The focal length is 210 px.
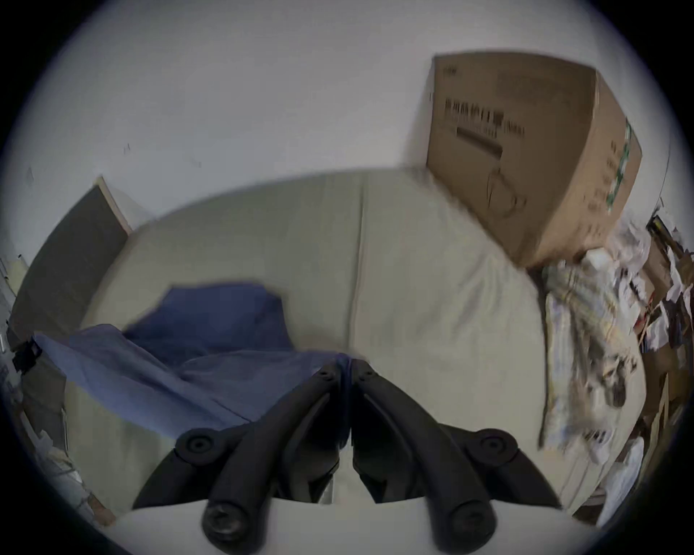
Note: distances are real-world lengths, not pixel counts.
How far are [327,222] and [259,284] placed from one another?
0.214 meters

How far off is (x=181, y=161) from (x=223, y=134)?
21.8 centimetres

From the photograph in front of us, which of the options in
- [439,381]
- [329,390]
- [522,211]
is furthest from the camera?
[522,211]

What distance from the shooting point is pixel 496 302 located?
12.13 inches

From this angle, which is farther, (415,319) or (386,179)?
(386,179)

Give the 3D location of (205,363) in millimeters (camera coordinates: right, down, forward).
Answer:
(-215, 131, 249)

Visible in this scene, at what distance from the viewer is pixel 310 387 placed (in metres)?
0.080

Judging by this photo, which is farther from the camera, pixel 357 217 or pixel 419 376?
pixel 357 217

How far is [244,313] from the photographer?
31.0 centimetres

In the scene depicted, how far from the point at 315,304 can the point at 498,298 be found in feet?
1.087

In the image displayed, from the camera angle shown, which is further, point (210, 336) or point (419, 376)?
point (210, 336)

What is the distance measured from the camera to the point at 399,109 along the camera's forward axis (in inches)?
22.24

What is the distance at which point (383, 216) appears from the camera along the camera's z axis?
1.559 ft

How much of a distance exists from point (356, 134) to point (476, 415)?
0.845 m

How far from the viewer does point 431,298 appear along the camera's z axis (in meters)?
0.322

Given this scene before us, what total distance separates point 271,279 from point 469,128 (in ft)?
2.187

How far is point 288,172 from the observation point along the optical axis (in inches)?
27.93

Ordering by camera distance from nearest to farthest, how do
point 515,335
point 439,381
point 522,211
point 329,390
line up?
point 329,390, point 439,381, point 515,335, point 522,211

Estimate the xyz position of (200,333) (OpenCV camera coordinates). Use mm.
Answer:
(-249, 95, 283)

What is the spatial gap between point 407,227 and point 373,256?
0.129 m

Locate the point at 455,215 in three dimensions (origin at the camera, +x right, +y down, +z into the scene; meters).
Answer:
(0.289, -0.165, 0.480)

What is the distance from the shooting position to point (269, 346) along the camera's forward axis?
0.278 m

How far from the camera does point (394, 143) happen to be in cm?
67.2
